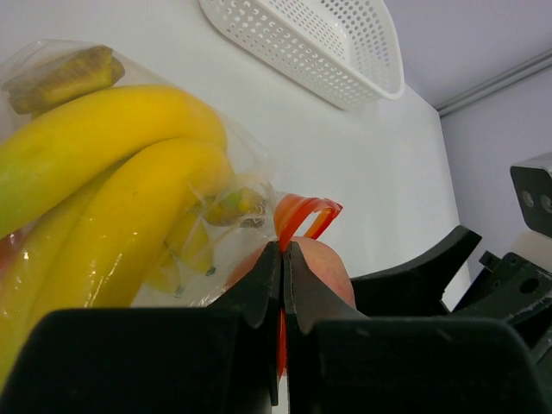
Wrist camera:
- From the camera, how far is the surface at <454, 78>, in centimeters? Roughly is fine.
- 80 centimeters
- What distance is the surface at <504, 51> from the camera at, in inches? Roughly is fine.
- 28 inches
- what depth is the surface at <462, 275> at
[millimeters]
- 690 millimeters
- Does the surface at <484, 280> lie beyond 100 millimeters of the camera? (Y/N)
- Y
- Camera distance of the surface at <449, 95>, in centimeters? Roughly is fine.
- 86 centimeters
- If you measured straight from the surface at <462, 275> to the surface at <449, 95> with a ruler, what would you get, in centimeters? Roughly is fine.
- 46 centimeters
